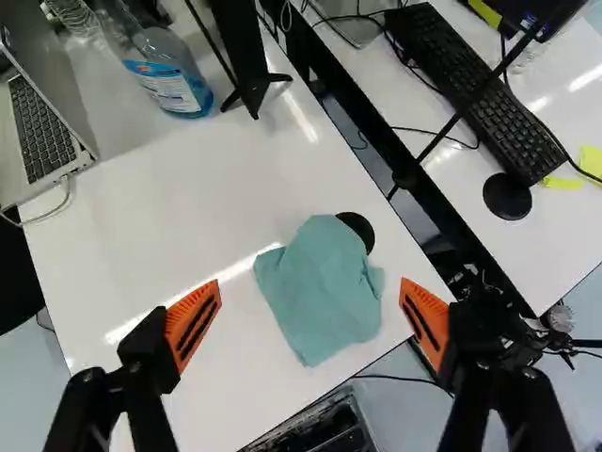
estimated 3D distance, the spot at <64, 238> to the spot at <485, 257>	0.744 metres
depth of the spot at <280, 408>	0.337 metres
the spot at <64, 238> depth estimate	0.386 metres
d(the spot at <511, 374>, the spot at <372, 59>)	0.557 metres
